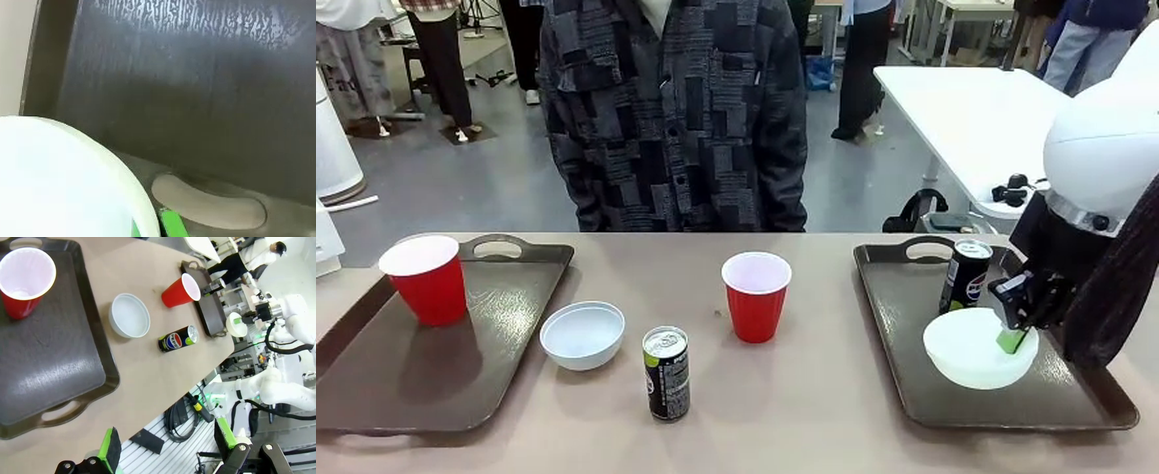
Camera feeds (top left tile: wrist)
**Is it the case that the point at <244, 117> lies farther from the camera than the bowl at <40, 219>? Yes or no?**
Yes

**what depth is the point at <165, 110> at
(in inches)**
10.3 inches

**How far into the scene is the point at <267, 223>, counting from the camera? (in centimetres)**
25.8 centimetres

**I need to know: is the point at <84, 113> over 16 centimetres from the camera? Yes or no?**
Yes

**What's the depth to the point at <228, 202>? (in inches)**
10.7 inches

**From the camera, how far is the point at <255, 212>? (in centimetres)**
26.8 centimetres

